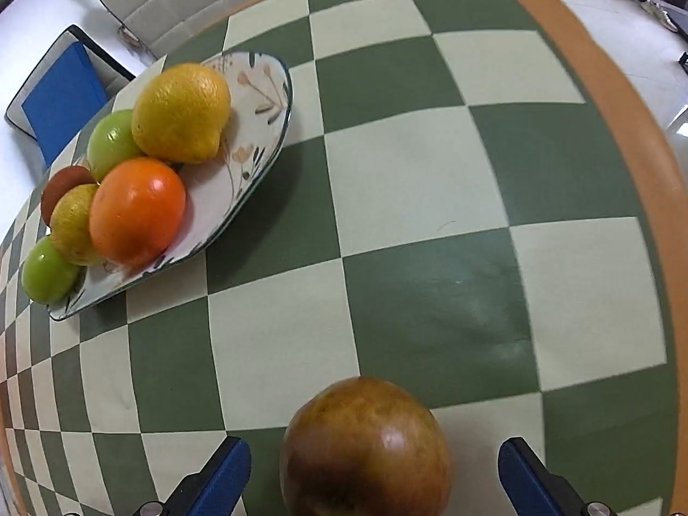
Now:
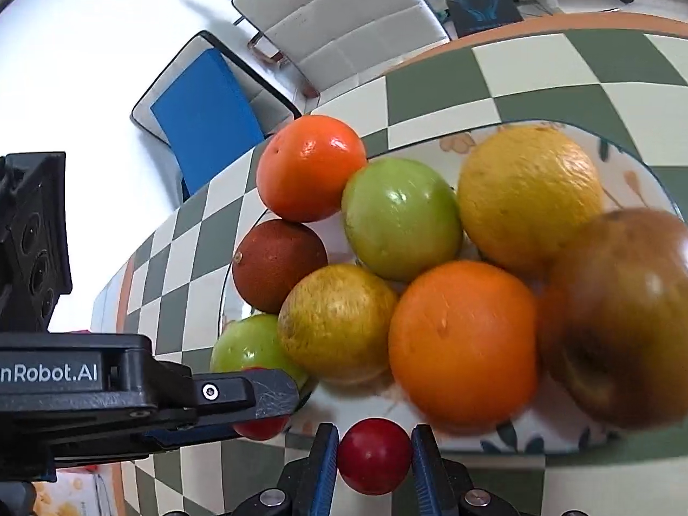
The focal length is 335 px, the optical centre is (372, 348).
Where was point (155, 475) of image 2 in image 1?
[24, 426]
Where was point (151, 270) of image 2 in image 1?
[13, 250]
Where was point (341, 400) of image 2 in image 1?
[94, 284]
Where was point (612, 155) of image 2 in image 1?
[256, 60]
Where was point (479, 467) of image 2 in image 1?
[169, 308]
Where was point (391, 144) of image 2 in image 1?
hidden
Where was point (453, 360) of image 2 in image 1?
[103, 210]
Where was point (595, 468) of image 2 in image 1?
[242, 285]
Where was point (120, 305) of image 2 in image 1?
out of view
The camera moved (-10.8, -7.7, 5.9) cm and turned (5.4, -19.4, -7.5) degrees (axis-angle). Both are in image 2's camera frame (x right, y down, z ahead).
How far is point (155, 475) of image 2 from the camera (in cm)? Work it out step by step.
Match in image 1: (24, 426)
Lens distortion: too large to triangulate
Depth ≈ 32.6 cm
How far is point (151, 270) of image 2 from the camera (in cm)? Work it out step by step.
Match in image 1: (13, 250)
Lens distortion: too large to triangulate
Depth ≈ 39.8 cm
